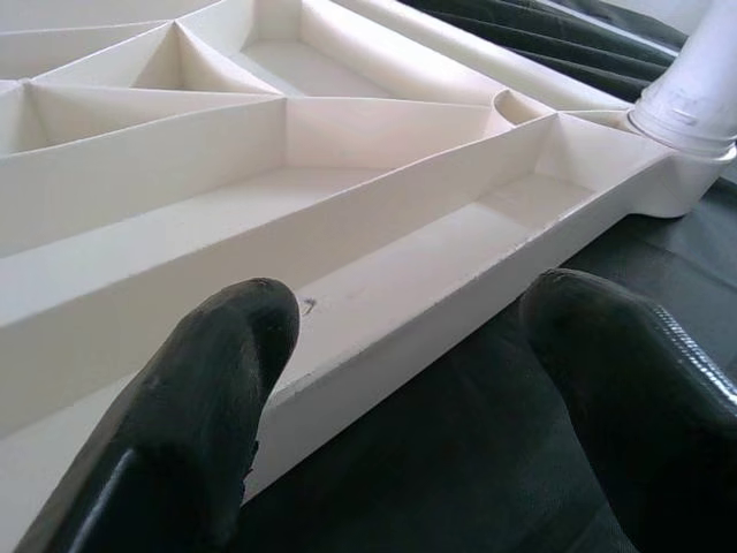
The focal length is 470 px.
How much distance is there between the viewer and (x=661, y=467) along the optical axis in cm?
6.3

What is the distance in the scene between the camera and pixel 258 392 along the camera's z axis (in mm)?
81

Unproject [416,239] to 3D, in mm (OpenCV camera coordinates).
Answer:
(18, -18, 209)

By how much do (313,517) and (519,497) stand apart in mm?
58

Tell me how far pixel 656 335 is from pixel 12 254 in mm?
179

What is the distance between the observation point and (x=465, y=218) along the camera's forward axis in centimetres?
22.8

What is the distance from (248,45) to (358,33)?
0.077 meters

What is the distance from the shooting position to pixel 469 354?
17.0 centimetres

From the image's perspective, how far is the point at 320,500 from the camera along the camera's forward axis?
12.4 centimetres

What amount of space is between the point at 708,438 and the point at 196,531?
2.56 inches

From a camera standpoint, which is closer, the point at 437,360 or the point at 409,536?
the point at 409,536

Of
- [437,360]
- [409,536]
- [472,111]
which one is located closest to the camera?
[409,536]

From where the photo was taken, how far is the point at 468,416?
15.1 cm

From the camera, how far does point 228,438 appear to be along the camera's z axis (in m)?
0.066

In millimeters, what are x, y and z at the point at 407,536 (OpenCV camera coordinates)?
(8, 66, 121)

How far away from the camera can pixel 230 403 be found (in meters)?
0.067

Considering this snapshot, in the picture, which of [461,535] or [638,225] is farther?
[638,225]

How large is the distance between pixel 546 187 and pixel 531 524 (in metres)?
0.185

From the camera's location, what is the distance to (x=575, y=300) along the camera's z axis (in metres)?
0.084

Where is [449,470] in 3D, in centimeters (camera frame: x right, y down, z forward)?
(2.1, 5.5, 13.6)

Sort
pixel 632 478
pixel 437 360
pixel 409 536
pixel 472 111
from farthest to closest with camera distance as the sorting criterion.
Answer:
1. pixel 472 111
2. pixel 437 360
3. pixel 409 536
4. pixel 632 478

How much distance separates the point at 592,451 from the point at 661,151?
0.221m
